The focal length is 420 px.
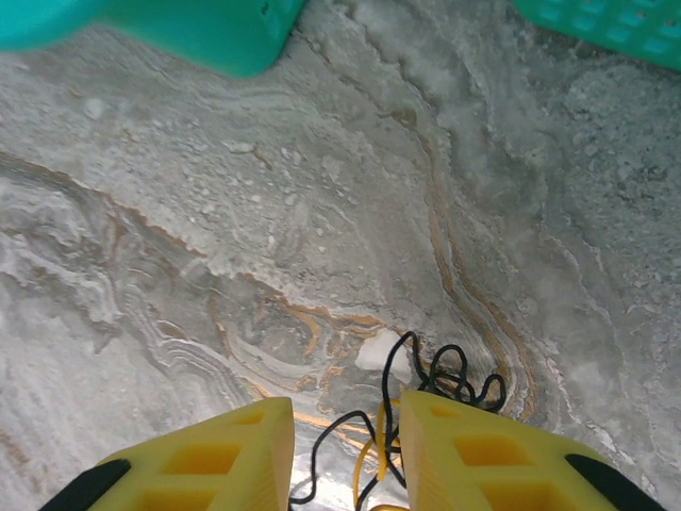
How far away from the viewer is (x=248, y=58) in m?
0.154

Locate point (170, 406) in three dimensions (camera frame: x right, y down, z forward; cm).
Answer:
(-7.4, 6.5, 17.9)

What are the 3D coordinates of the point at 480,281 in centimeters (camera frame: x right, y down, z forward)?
(5.0, 0.9, 14.9)

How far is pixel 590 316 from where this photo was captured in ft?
0.455

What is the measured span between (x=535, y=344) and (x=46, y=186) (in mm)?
232

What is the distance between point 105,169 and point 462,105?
0.533ft

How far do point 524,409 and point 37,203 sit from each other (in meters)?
0.237

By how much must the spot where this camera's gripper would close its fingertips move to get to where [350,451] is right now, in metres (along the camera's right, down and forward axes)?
(0.002, 0.039, 0.064)

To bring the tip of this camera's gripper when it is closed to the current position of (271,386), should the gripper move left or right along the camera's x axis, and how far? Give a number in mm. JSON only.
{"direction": "left", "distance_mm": 29}

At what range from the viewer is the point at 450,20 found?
0.156m

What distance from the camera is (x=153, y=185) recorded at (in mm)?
187

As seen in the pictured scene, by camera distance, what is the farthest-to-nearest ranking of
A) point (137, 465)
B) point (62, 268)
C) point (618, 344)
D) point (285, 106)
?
point (62, 268) > point (285, 106) > point (618, 344) > point (137, 465)

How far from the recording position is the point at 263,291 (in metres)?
0.171

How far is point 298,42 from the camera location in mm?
172

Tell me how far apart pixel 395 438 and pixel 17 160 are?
226 millimetres

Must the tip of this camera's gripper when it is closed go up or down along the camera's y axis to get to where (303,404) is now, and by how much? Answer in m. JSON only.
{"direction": "down", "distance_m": 0.023}

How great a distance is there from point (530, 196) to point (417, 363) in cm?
7.2

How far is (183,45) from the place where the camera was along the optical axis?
126 millimetres

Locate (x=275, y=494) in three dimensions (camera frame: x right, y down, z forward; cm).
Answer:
(-1.2, 4.1, 7.2)

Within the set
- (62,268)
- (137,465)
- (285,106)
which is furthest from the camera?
(62,268)

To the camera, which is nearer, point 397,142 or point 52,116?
point 397,142

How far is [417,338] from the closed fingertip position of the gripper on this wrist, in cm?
6.6

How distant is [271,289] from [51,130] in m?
0.144

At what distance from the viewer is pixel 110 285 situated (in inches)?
7.52

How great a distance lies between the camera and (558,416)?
0.140 meters

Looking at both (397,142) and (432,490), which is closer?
(432,490)
